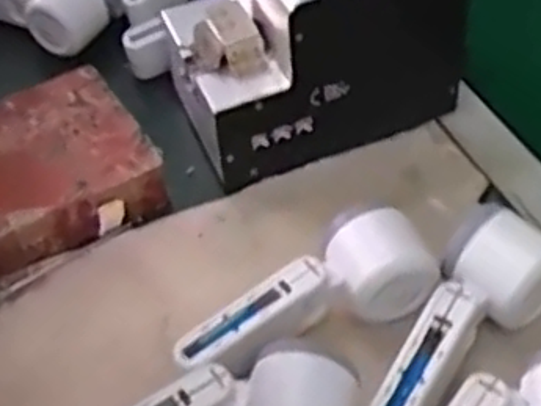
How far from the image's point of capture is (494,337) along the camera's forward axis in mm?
559

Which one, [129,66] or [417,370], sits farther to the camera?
[129,66]

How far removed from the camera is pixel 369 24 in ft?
1.895

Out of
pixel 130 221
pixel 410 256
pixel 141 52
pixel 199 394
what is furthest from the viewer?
pixel 141 52

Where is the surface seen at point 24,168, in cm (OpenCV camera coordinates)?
(-16.5, -2.3, 61.1)

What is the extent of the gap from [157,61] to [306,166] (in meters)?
0.146

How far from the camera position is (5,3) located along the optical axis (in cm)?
74.8

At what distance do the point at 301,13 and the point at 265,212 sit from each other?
0.148 meters

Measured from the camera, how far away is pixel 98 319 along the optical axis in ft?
1.935

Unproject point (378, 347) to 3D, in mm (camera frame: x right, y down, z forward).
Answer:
(65, 88, 580)

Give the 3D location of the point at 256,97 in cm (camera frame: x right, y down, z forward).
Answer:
(-0.9, -6.9, 60.1)

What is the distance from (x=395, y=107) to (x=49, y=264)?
25.9cm

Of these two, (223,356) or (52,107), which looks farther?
(52,107)

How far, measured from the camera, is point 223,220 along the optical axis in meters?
0.633

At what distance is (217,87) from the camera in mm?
604

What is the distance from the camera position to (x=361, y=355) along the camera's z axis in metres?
0.574

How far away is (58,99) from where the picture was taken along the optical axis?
65.4cm

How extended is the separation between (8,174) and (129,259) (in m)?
0.098

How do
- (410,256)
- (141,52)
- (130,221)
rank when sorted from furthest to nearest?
1. (141,52)
2. (130,221)
3. (410,256)

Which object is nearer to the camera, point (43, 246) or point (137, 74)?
point (43, 246)

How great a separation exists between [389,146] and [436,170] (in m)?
0.036

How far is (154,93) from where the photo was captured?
28.77 inches

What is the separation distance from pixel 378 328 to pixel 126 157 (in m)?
0.196
